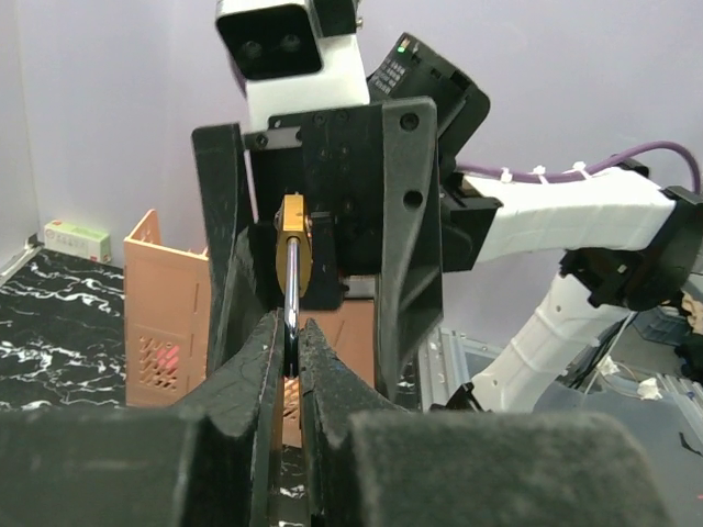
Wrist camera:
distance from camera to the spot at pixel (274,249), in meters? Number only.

0.24

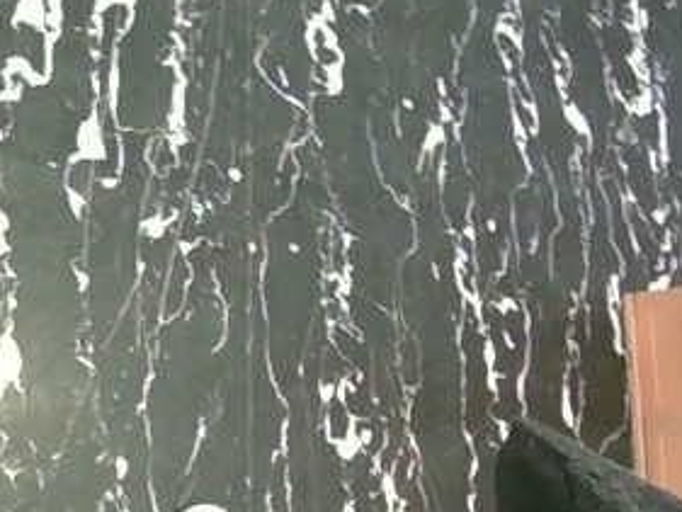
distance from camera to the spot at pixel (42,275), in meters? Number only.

0.43

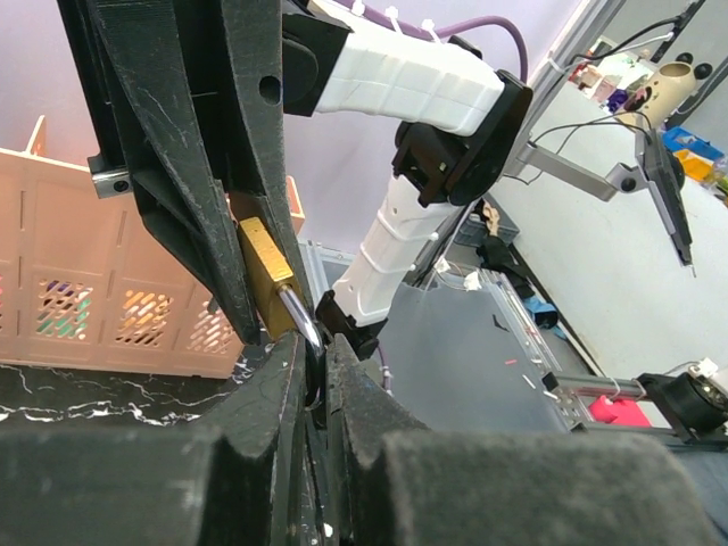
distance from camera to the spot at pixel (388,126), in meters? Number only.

0.81

